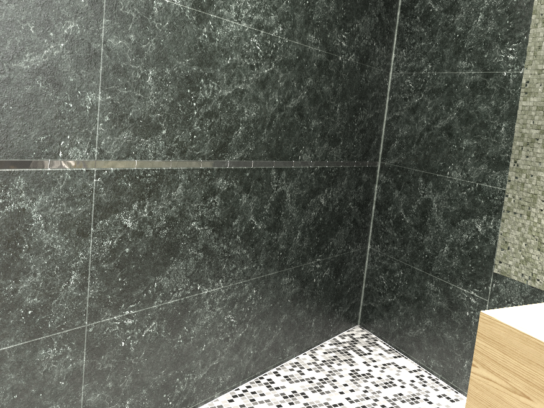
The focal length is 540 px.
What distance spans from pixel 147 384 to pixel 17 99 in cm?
115

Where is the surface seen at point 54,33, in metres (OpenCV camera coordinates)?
(-0.60, -0.48, 1.67)

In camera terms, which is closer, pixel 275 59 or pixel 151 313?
pixel 151 313

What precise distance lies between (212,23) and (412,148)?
144cm

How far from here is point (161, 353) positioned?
7.28 feet

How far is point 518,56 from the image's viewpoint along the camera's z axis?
235 centimetres

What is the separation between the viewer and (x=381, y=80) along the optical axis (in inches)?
125

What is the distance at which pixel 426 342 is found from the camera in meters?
2.90

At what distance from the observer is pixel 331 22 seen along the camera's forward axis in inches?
106

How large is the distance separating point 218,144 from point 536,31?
4.86 ft

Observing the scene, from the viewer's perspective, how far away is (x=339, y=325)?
3.31 m

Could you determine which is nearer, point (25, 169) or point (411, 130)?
point (25, 169)

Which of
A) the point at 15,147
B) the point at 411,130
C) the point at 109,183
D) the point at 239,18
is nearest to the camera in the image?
the point at 15,147

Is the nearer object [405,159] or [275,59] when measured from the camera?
[275,59]

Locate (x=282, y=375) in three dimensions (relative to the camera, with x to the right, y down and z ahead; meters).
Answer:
(0.05, 0.86, 2.78)

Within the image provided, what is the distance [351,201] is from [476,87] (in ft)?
3.20

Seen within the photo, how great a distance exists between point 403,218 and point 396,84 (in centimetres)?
82

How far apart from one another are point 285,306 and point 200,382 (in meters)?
0.59

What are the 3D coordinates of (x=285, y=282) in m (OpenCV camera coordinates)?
(0.07, 0.40, 2.78)

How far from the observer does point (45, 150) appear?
5.64 ft

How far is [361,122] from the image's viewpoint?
308 cm

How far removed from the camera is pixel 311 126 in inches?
107

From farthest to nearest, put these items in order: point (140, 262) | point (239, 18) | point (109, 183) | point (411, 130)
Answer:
point (411, 130) → point (239, 18) → point (140, 262) → point (109, 183)
